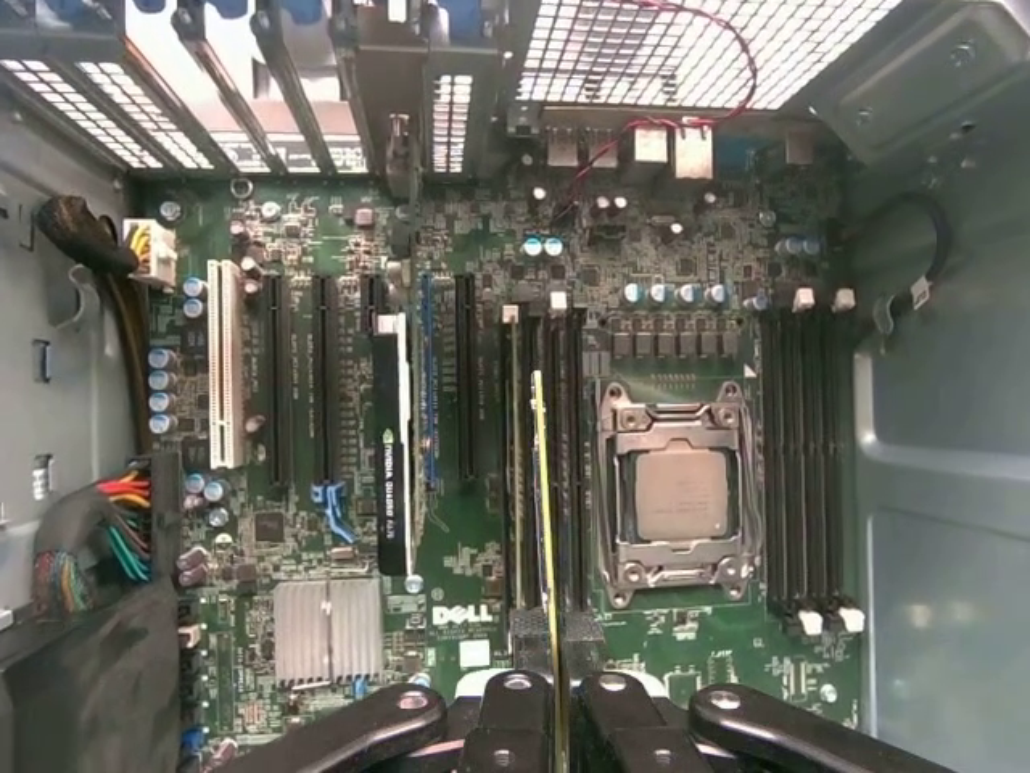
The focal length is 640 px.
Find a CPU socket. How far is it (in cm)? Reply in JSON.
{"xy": [678, 516], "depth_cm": 28.9}
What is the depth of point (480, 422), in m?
0.285
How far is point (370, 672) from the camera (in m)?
0.274
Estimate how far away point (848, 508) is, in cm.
30.7
